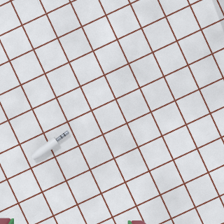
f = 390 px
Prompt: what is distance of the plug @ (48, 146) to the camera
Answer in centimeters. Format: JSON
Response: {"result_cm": 36.5}

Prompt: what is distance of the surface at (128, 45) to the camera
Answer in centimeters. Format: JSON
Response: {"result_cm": 38.2}

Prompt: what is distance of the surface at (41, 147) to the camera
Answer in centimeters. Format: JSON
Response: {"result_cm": 36.6}

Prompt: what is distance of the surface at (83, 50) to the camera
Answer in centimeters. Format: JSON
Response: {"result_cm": 37.7}

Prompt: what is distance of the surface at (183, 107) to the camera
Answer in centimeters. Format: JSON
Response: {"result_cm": 38.9}

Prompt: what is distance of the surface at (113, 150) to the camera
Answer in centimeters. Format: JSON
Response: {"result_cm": 38.1}

